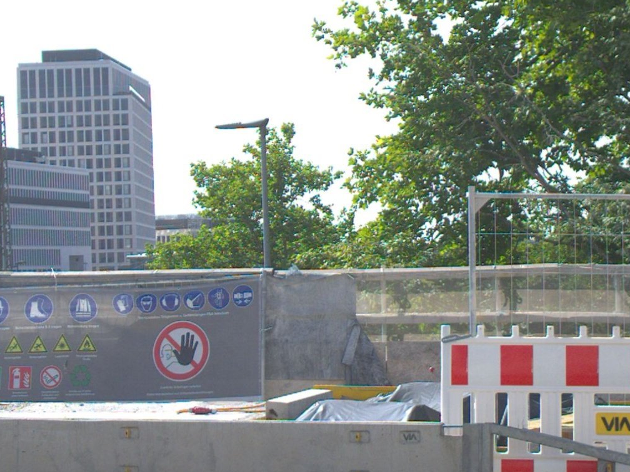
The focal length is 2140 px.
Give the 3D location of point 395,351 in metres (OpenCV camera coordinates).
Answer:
(0.86, 1.23, 22.96)

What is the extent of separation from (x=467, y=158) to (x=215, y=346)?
453 cm

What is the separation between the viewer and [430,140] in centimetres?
2761

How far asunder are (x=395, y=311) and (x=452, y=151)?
396cm

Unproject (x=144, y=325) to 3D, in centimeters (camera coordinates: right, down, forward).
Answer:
(-188, 98, 2359)

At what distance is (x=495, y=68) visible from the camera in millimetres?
26864

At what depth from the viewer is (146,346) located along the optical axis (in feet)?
77.2

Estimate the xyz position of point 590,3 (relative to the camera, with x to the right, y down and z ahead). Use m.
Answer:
(3.07, -2.57, 24.00)

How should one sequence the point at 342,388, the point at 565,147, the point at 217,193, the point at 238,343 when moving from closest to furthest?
the point at 342,388, the point at 238,343, the point at 565,147, the point at 217,193

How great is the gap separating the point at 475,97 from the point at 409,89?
832mm

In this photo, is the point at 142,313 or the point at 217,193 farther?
the point at 217,193

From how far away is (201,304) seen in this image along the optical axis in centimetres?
2340

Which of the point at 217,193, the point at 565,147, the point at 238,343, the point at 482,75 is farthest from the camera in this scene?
the point at 217,193

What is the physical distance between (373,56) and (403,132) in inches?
50.1

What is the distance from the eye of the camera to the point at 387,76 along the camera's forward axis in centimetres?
2858

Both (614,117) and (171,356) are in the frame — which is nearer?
(171,356)

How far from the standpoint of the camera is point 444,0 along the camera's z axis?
92.2ft

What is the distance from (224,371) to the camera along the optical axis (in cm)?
2323

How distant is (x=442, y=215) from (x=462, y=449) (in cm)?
1581

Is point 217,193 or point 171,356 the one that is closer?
point 171,356

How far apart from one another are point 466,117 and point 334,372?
5271mm

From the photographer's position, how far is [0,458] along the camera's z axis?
45.4 feet

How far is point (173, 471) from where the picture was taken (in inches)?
535
